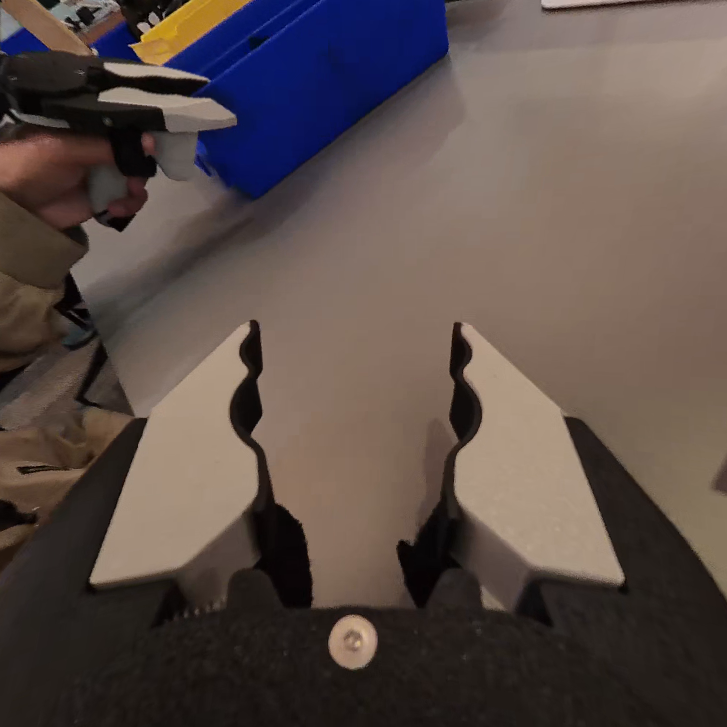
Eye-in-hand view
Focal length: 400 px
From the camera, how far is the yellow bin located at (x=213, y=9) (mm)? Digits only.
760

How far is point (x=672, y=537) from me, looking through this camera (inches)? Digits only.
2.6

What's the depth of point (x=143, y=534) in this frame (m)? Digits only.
0.066

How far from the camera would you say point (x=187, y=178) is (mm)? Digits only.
332

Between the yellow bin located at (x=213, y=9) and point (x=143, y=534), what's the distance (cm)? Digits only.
101.8

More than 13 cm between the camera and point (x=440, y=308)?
Yes

